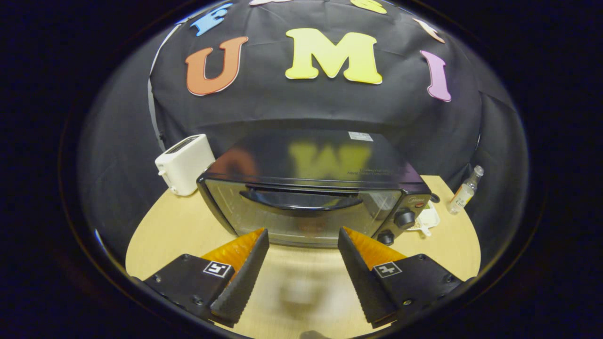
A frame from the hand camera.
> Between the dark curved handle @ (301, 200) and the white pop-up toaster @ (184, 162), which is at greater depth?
The white pop-up toaster.
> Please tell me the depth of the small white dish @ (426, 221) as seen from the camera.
28.5 centimeters.
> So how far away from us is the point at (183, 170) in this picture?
35.5 centimeters.
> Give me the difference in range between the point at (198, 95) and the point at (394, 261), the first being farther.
36.5 centimeters.
